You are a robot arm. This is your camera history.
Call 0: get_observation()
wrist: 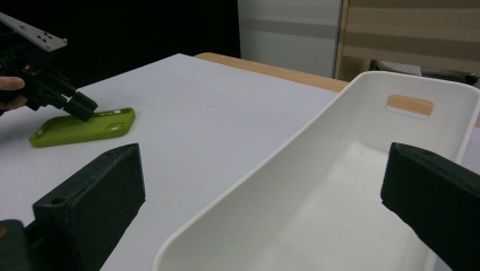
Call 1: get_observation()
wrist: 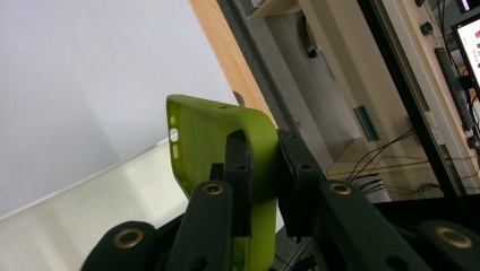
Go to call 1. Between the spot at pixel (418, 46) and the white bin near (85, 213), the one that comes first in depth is the white bin near (85, 213).
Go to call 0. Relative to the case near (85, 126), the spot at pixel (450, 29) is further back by 67.6 centimeters.
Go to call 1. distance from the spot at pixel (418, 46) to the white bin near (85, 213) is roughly 134.7 centimeters
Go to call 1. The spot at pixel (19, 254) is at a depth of 23.8 centimeters.
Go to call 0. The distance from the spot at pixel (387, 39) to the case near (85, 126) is 141.4 centimeters.
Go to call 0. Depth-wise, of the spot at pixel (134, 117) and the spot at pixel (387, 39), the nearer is the spot at pixel (134, 117).
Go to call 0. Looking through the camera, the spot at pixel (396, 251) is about 19.4 centimeters away.
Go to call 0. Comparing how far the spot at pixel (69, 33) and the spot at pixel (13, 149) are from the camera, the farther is the spot at pixel (69, 33).
